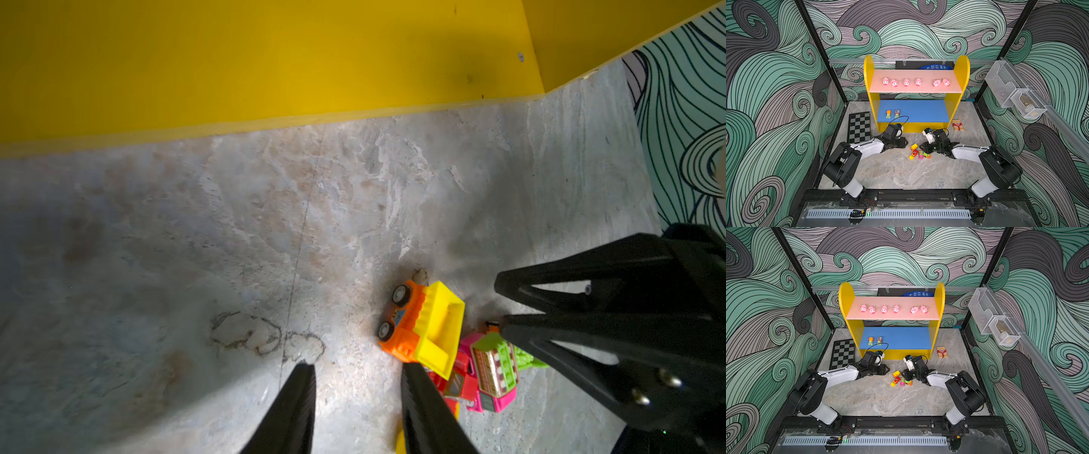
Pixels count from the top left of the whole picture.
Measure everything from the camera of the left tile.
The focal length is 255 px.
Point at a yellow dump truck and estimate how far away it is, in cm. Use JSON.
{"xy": [426, 326], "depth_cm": 13.5}
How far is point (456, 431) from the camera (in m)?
0.06
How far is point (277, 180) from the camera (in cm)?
13.9
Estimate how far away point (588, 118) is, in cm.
33.2
